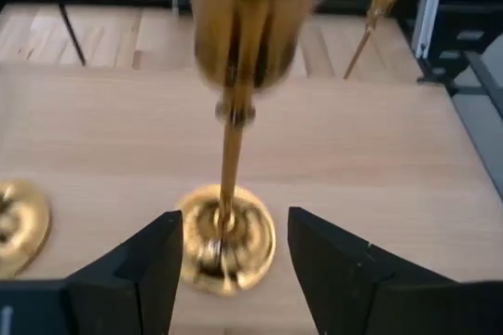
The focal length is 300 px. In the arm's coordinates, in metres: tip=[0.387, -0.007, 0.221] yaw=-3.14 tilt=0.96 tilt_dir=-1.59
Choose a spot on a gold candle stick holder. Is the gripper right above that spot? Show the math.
Gold candle stick holder: pixel (224, 233)
Where the gripper would land: (226, 276)
Offset right in the picture ≈ -0.001 m
Offset up in the picture ≈ 0.020 m
Picture right, in the arm's axes = (cos(yaw), sin(yaw)) = (cos(-3.14), sin(-3.14)) = (-1.000, -0.002)
Picture up, in the arm's axes = (-sin(yaw), cos(yaw)) = (0.002, -1.000)
Move = offset right × picture right + offset up × picture up = -0.001 × (-1.000, -0.002) + 0.020 × (0.002, -1.000) = (0.001, -0.020) m
Goal = tip + move = (0.387, -0.007) + (0.001, -0.020) = (0.388, -0.027) m
Length of the move = √(0.001² + (-0.020)²) = 0.02002 m
Lined up (within 0.02 m)? 0.02002 ≥ 0.02, so no
